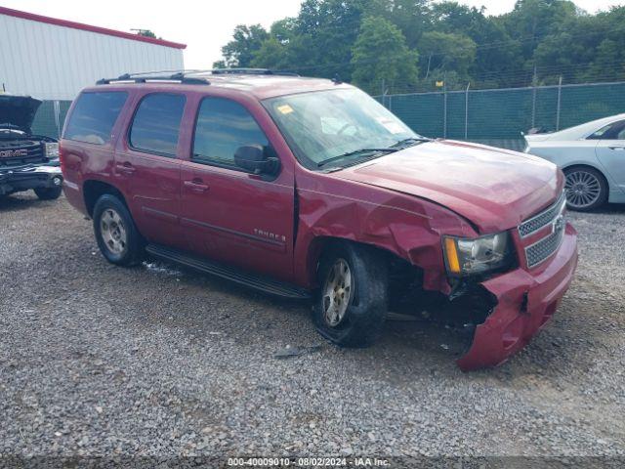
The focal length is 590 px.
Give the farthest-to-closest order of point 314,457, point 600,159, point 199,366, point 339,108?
point 600,159
point 339,108
point 199,366
point 314,457

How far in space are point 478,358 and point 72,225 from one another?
6.67m

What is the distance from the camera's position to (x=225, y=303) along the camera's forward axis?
509 cm

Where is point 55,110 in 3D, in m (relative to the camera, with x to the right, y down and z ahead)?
(-9.16, -4.40, 21.00)

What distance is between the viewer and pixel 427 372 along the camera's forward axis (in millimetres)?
3799

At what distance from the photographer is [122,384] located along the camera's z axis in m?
3.75

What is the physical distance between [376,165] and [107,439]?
248cm

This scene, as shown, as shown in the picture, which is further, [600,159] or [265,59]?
[265,59]

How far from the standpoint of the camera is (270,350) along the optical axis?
13.8ft

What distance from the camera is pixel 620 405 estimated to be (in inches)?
134

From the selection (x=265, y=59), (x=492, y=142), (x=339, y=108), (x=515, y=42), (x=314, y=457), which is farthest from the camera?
(x=265, y=59)

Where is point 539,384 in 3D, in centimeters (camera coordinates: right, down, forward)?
(140, 92, 363)

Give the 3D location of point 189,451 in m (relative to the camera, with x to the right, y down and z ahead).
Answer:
(-0.64, 1.13, 3.06)

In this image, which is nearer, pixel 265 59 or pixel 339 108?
pixel 339 108

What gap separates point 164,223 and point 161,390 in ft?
6.89

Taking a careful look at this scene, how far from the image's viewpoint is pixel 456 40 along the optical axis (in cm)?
5991

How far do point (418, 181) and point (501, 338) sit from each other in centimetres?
111

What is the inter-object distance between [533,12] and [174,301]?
64.3m

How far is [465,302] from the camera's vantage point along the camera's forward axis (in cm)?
456

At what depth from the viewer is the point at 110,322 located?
4762 millimetres

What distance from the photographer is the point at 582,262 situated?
5.91m

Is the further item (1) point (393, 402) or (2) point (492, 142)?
(2) point (492, 142)

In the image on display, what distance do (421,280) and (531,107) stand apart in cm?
1469
